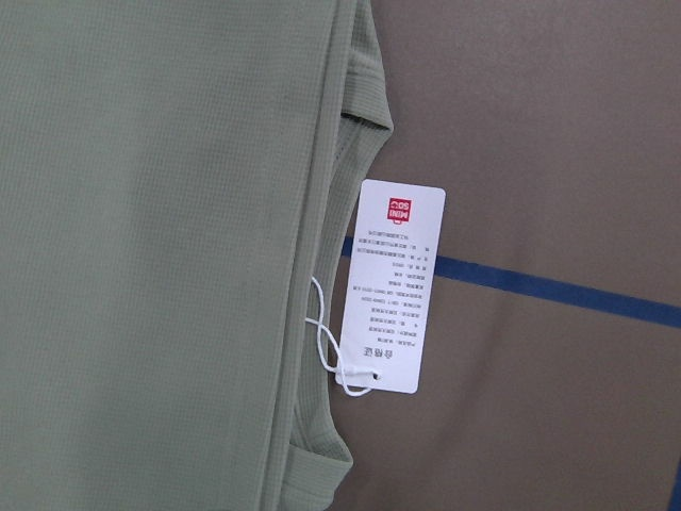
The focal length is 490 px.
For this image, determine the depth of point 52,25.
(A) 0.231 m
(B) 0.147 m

A

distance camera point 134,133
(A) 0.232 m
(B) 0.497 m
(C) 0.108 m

A

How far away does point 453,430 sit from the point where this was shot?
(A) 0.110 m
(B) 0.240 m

B

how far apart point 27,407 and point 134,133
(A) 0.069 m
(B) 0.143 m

B

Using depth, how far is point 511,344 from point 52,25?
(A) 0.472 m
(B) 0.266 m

B

